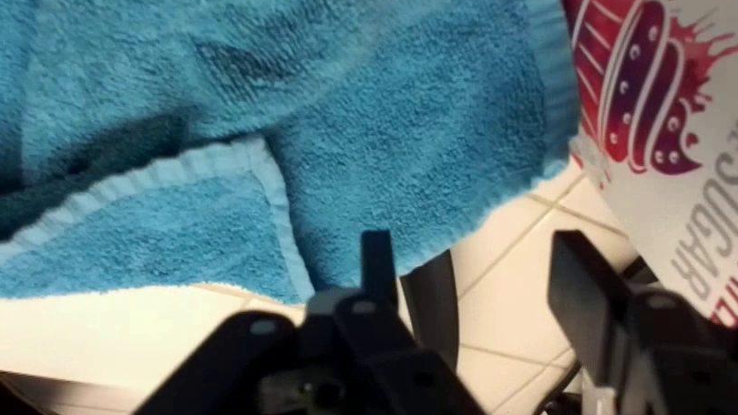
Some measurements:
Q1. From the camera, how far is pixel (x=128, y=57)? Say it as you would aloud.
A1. eight inches

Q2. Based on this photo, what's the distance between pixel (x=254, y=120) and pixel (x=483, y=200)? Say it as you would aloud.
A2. four inches

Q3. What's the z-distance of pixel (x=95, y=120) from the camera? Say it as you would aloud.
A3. eight inches

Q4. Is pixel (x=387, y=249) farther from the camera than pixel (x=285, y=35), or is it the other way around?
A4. pixel (x=285, y=35)

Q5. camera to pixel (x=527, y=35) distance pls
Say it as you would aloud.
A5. ten inches

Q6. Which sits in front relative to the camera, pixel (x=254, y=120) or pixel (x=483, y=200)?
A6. pixel (x=254, y=120)

